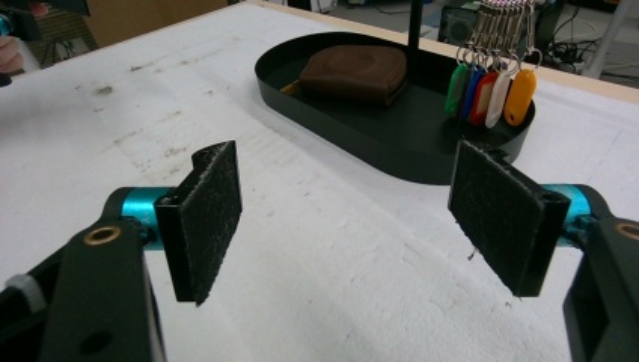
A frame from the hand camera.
How long does the brown pouch measure from end to end? (Unit: mm) Number only. 109
Estimate how far from the lens the brown pouch is. (Unit: mm) Number only. 335
